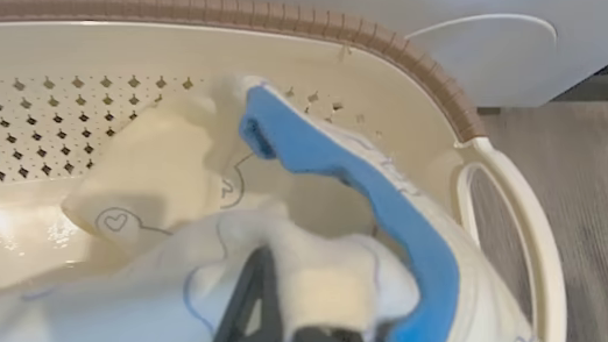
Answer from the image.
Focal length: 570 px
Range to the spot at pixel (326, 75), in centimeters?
26.6

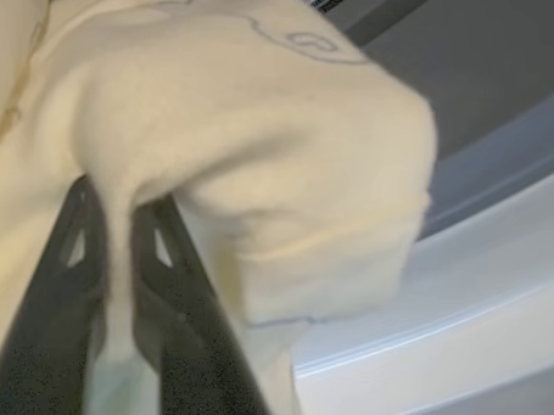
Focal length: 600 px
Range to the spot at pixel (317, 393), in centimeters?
21.3

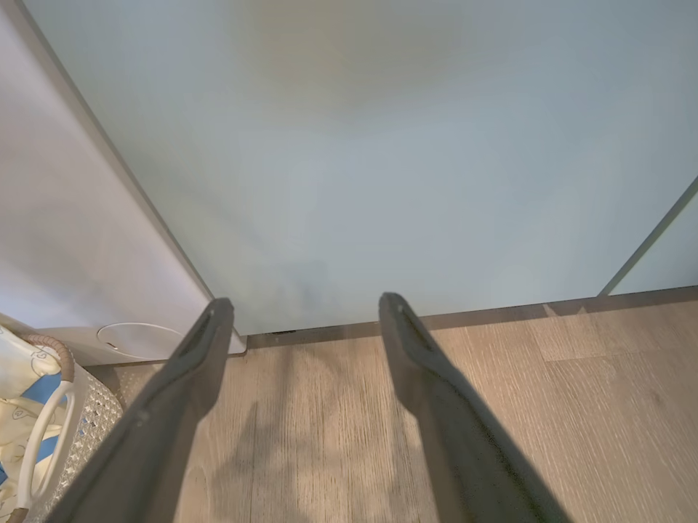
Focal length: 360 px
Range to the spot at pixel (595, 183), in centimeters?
28.5

